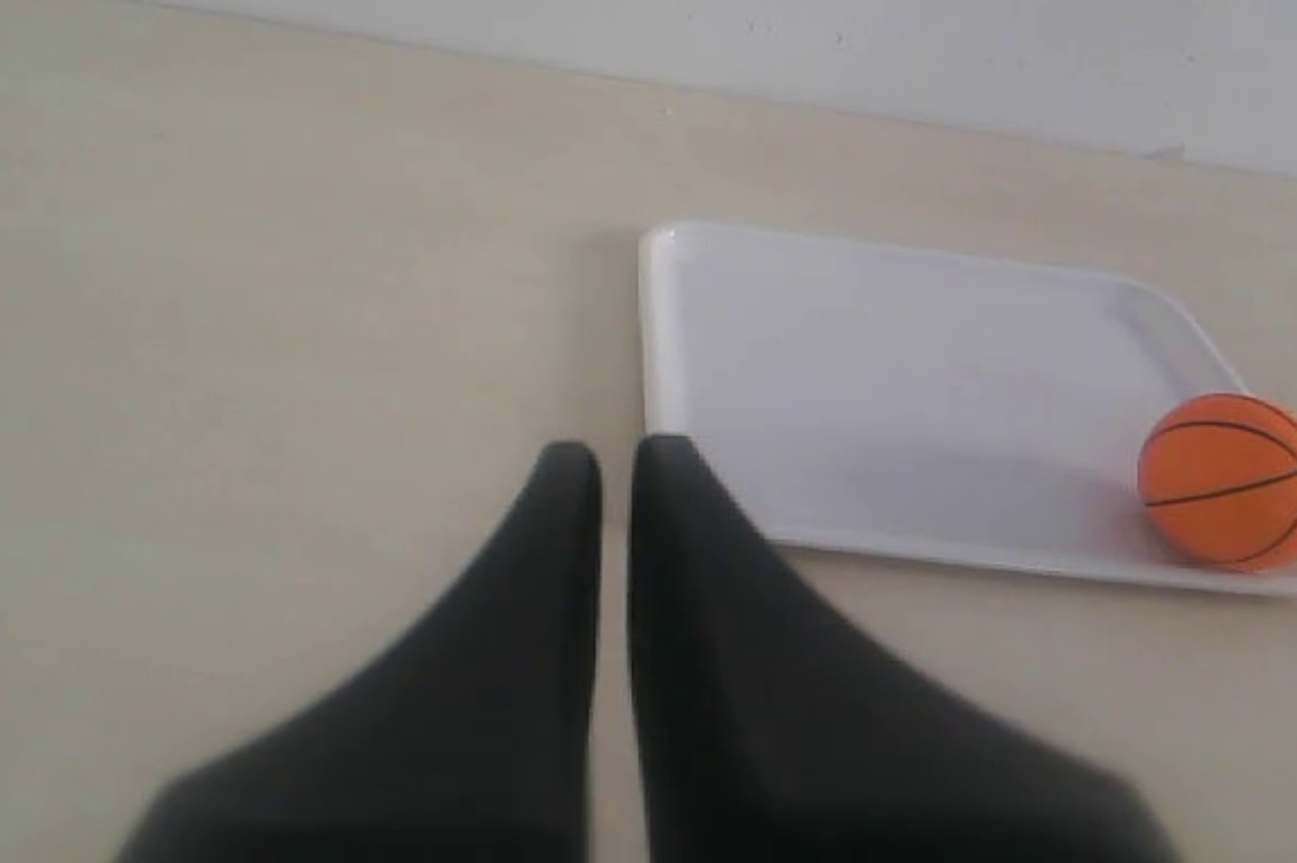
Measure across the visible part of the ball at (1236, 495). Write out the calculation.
Actual size ≈ 6.1 cm
Edges: (1236, 394), (1236, 571)
Size in the image = 571 − 394 = 177 px
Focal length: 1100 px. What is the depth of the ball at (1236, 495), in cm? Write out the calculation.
Distance = focal length × actual size / size in the image = 1100 × 6.1 / 177 = 37.9 cm
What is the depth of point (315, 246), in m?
0.470
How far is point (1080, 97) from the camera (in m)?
0.665
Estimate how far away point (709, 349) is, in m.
0.453
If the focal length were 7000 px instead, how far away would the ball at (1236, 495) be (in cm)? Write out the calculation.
Distance = focal length × actual size / size in the image = 7000 × 6.1 / 177 = 241.2 cm
